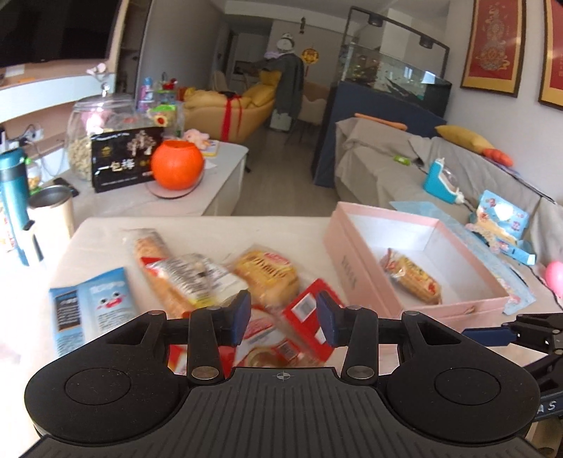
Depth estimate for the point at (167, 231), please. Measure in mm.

328 mm

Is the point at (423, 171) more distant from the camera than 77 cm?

yes

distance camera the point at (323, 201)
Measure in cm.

192.7 cm

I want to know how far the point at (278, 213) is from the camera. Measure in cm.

162.9 cm

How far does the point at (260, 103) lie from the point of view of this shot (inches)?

71.5 in

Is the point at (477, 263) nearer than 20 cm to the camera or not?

no

